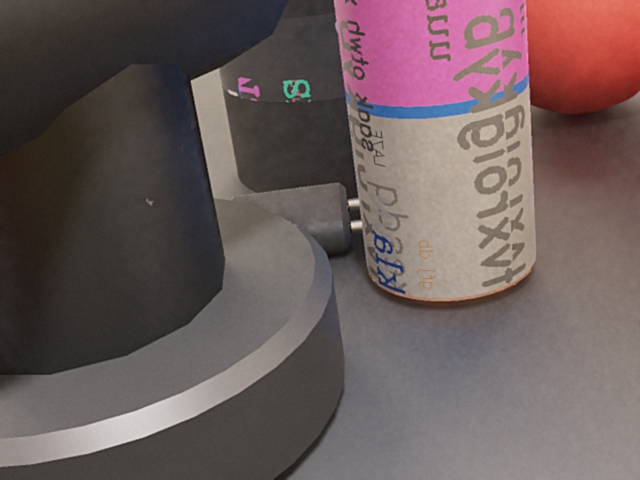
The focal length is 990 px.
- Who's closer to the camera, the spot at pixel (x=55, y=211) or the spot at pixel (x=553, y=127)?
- The spot at pixel (x=55, y=211)
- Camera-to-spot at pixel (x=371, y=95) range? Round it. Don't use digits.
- Eleven inches
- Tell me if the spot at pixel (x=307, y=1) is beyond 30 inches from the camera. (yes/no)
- No
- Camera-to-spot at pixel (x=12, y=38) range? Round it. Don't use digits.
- Seven inches
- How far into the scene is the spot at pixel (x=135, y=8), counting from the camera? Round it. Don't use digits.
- Eight inches
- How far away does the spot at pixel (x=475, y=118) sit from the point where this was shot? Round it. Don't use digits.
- Eleven inches
